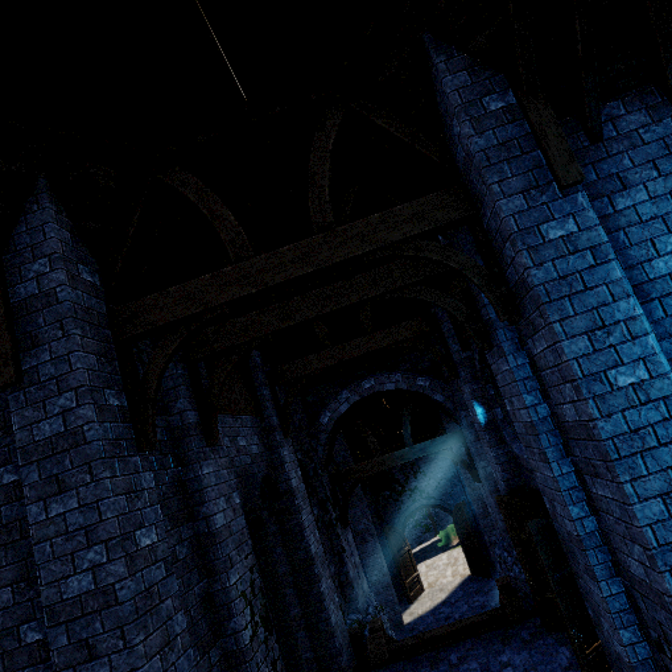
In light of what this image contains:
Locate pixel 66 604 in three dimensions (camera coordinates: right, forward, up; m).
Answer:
(-2.42, 3.95, -2.44)

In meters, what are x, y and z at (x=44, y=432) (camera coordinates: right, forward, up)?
(-2.83, 4.35, -0.96)

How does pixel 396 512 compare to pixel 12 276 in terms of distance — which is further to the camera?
pixel 396 512

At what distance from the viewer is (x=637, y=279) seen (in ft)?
13.0

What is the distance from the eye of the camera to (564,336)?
145 inches

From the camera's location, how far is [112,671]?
148 inches

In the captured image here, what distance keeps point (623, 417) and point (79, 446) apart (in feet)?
16.5

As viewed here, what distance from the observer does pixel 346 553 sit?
11.9 meters

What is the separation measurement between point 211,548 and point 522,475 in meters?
6.27

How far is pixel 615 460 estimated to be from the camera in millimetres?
3396

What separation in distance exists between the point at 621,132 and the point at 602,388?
278 centimetres

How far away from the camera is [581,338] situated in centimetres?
365

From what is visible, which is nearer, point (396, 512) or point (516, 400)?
point (516, 400)

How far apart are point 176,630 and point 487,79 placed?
645 cm

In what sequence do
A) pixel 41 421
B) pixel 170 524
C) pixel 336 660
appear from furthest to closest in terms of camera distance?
pixel 336 660 > pixel 170 524 > pixel 41 421

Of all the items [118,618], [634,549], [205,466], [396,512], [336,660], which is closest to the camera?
[634,549]

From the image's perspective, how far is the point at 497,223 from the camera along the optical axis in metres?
4.23

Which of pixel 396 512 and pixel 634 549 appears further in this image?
pixel 396 512

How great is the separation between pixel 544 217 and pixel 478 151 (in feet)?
3.09

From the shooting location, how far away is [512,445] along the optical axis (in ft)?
26.3

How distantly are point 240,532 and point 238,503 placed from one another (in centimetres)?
44

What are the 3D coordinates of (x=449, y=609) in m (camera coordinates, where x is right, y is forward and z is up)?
(4.75, 16.74, -11.36)

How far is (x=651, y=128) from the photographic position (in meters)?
4.24
